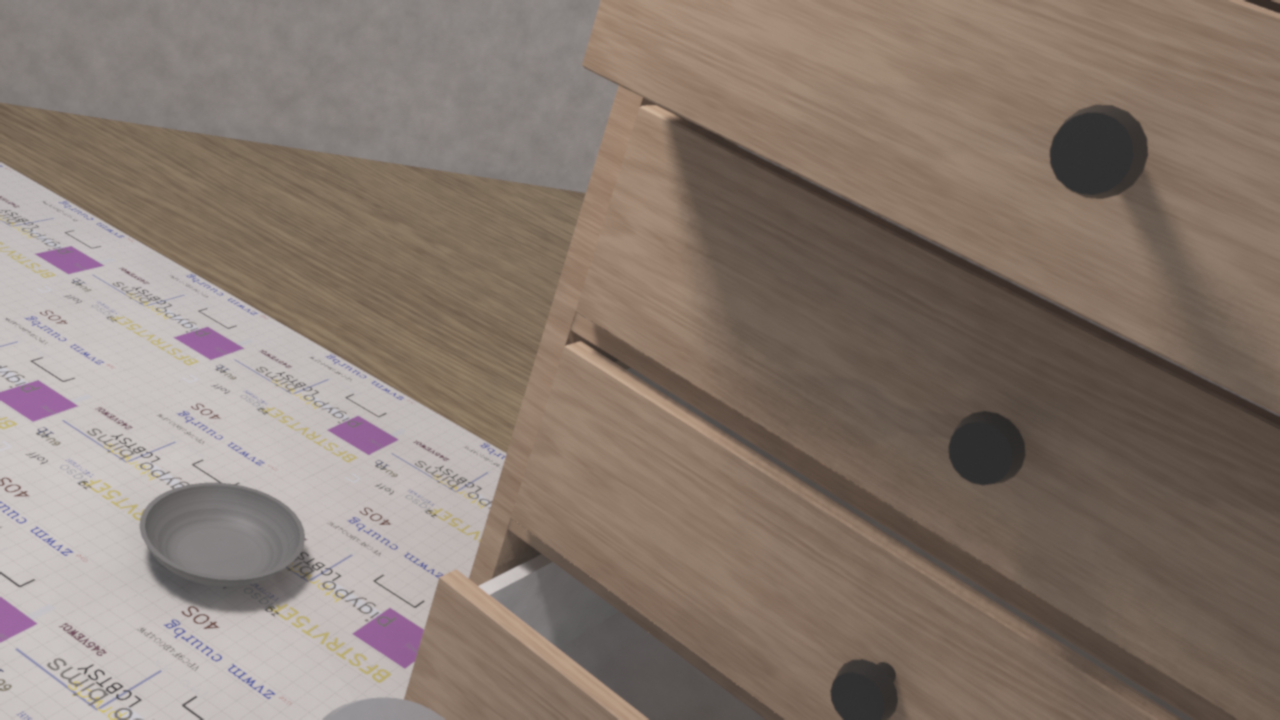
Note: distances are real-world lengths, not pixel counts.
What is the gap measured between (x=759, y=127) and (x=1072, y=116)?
0.122 m

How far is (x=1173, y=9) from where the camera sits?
1.197 feet

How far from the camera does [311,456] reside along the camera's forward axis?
87.0 centimetres

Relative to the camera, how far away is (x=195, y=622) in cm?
69.3

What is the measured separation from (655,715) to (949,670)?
25.3cm

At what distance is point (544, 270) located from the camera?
3.031m

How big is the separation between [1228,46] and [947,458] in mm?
190

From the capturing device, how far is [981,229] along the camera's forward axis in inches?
16.17

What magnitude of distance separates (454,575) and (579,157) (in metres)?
3.056

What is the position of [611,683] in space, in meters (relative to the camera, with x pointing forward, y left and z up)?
(0.728, 0.017, -0.191)

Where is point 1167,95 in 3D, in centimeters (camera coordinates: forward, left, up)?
(37.0, -15.9, 7.9)

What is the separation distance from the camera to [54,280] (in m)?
0.975

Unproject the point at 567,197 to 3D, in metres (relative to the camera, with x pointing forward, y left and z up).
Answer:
(3.563, 0.210, 0.470)

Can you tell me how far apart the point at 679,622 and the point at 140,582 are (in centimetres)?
33.1

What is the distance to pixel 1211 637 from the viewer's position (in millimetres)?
443

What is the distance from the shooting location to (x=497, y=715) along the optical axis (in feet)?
1.963

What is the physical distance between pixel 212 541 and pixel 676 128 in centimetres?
41.2

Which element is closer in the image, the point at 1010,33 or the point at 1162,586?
the point at 1010,33

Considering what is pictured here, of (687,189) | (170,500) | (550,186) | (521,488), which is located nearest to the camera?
(687,189)

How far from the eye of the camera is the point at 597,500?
59.6cm

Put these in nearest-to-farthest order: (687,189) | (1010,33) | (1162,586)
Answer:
(1010,33) < (1162,586) < (687,189)

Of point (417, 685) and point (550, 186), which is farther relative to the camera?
point (550, 186)
